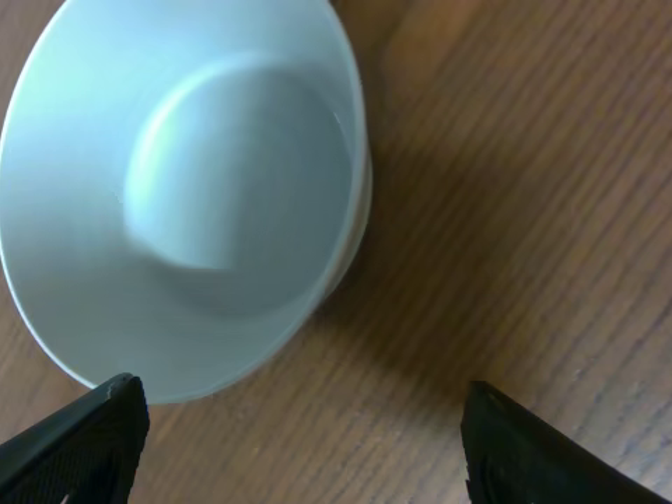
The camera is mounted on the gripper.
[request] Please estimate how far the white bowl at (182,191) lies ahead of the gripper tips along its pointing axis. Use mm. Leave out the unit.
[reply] 88
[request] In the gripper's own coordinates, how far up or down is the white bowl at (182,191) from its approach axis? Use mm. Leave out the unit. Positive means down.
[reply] -22
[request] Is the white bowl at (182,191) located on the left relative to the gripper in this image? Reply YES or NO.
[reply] YES
